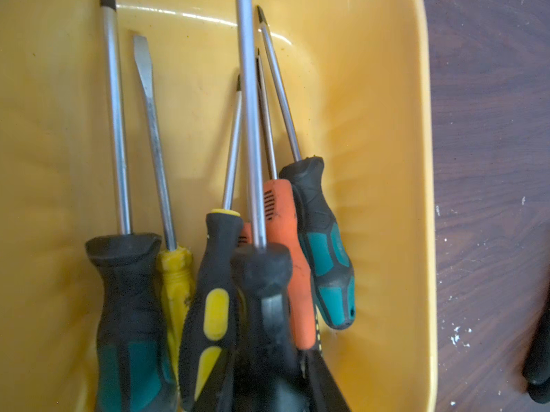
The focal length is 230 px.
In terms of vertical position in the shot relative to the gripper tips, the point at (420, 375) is further down.
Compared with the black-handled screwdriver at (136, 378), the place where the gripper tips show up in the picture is higher.
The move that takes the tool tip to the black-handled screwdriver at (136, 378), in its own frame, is 0.05m left, 0.01m down and 0.00m back.
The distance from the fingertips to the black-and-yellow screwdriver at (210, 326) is 0.03m.
